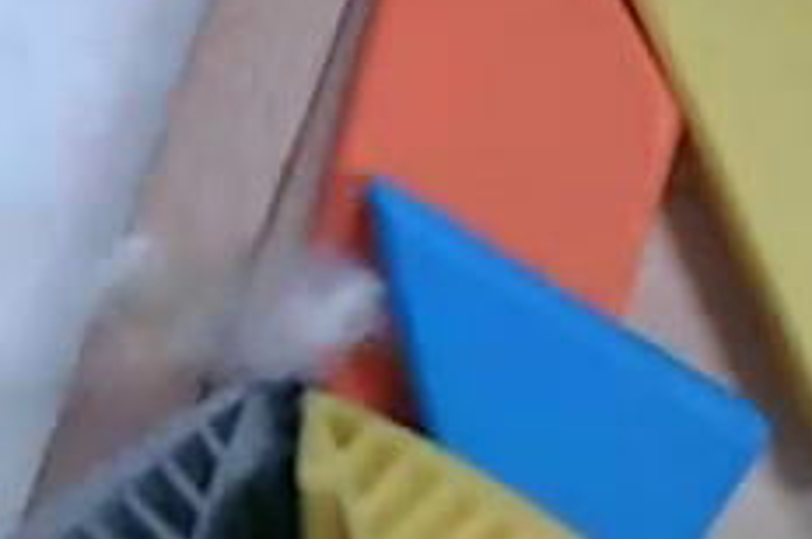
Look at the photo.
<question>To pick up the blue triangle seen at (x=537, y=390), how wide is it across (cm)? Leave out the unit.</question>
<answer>1.4</answer>
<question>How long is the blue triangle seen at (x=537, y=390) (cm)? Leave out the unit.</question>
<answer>2.9</answer>
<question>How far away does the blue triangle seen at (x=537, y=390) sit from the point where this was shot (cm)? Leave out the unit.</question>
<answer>11.8</answer>
